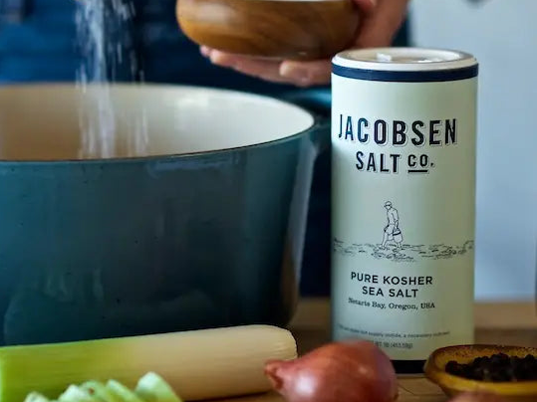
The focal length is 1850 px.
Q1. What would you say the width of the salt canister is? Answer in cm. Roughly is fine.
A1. approximately 8 centimeters

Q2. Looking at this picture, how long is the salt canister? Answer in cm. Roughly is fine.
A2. approximately 17 centimeters

